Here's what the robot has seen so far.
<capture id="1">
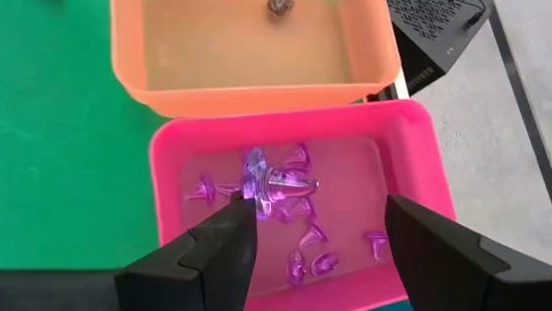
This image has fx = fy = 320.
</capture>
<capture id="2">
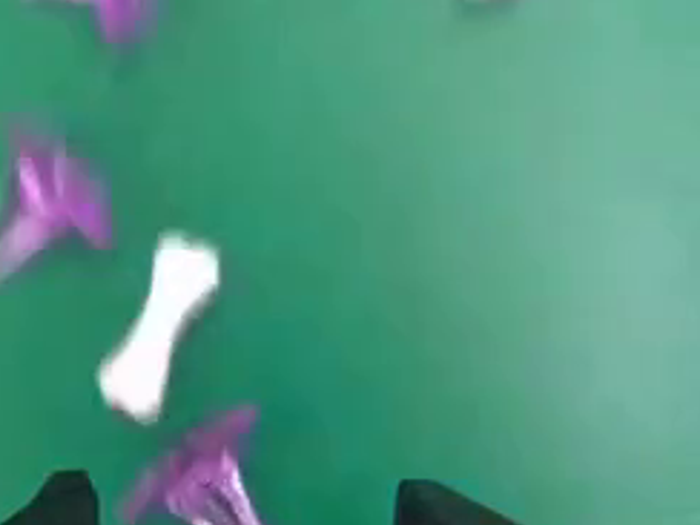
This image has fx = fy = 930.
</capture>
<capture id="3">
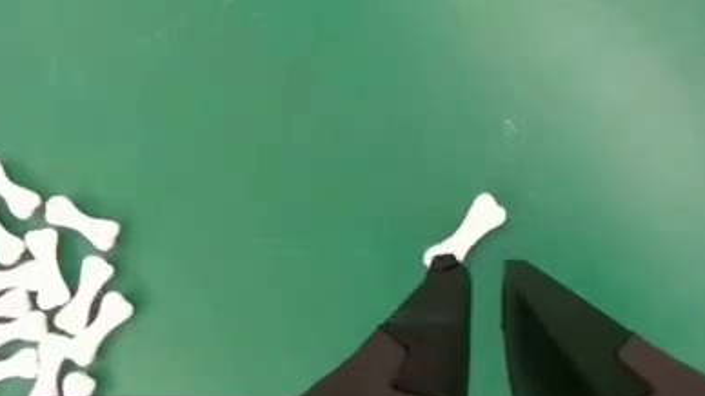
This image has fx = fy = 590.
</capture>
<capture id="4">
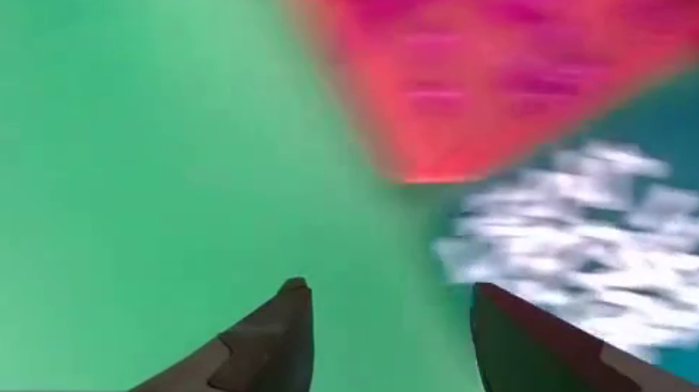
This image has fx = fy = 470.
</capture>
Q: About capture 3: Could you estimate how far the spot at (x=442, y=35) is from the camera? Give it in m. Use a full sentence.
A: Looking through the camera, the spot at (x=442, y=35) is about 0.177 m away.
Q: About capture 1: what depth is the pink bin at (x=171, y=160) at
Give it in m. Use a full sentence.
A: The distance from the camera to the pink bin at (x=171, y=160) is 0.219 m.
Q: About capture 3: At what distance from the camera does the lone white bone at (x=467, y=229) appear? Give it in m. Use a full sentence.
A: The picture puts the lone white bone at (x=467, y=229) at a depth of 0.169 m.
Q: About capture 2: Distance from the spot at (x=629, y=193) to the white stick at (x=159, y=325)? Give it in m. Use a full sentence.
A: In the real scene, the white stick at (x=159, y=325) and the spot at (x=629, y=193) are separated by 0.067 m, point to point.
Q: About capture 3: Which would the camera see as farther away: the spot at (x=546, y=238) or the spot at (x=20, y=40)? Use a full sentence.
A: Seen from the camera, of the spot at (x=546, y=238) and the spot at (x=20, y=40) the further one is the spot at (x=20, y=40).
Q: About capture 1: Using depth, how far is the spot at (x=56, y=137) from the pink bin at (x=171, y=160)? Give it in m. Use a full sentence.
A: The direct distance between the spot at (x=56, y=137) and the pink bin at (x=171, y=160) works out to 0.089 m.
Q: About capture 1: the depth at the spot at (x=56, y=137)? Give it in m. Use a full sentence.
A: Looking through the camera, the spot at (x=56, y=137) is about 0.235 m away.
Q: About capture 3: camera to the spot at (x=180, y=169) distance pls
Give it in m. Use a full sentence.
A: The distance between the camera and the spot at (x=180, y=169) comes out to 0.202 m.
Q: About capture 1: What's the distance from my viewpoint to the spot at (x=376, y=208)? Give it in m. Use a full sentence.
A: The z-distance from the camera to the spot at (x=376, y=208) is 0.273 m.
